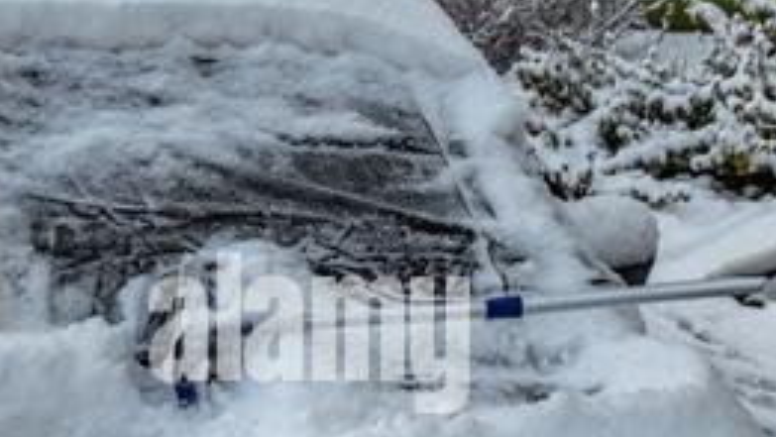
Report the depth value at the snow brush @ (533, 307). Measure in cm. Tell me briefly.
220 centimetres.
